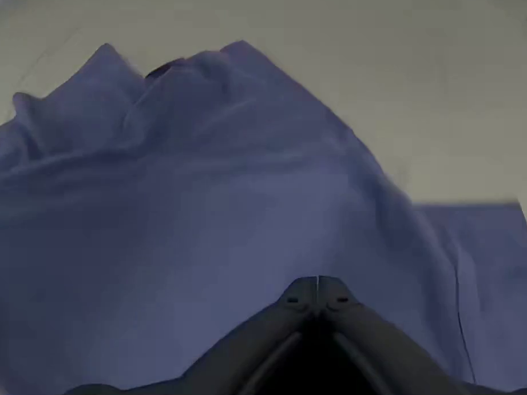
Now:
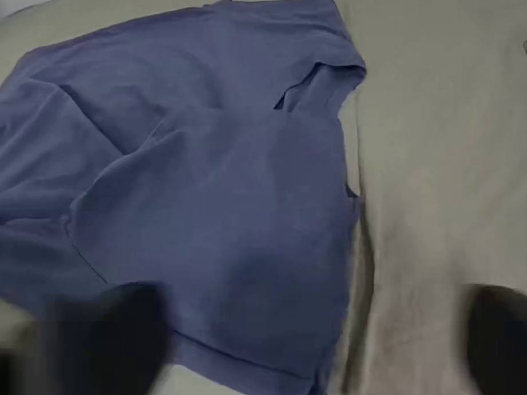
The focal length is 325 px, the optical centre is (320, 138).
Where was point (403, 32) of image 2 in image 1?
[513, 146]
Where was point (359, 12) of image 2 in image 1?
[461, 99]
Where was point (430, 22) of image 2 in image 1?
out of view
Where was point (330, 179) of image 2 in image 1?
hidden
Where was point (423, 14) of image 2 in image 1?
out of view
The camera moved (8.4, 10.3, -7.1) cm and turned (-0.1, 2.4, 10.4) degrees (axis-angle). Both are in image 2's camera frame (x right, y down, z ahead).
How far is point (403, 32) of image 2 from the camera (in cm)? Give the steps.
Same point in image 1: (513, 146)
Lens distortion: too large to triangulate
Depth ≈ 37.9 cm
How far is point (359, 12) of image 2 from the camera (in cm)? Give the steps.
Same point in image 1: (461, 99)
Lens distortion: too large to triangulate
Depth ≈ 43.0 cm
